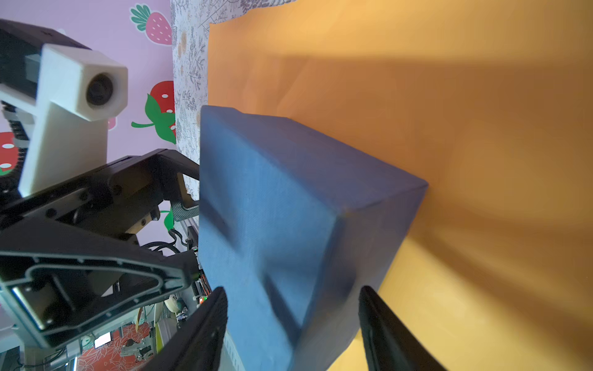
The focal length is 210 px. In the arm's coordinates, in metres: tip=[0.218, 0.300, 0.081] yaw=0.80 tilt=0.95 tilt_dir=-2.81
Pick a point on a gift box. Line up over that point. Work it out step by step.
Gift box: pixel (272, 209)
Spot straight below the gripper: (291, 299)
Offset right in the image ≈ -0.002 m
Offset up in the image ≈ 0.040 m
Image right, in the arm's axes = (cos(yaw), sin(yaw)) = (cos(0.80), sin(0.80)) = (0.697, 0.717)
Image up, in the arm's axes = (-sin(yaw), cos(yaw)) = (-0.717, 0.697)
Move = offset right · image right + offset up · image up = -0.002 · (0.697, 0.717) + 0.040 · (-0.717, 0.697) = (-0.030, 0.026) m
Goal = tip + move = (0.218, 0.300) + (-0.030, 0.026) = (0.188, 0.326) m
Distance to move = √((-0.030)² + 0.026²) = 0.040 m
Lined up already (within 0.02 m)? 0.040 ≥ 0.02, so no
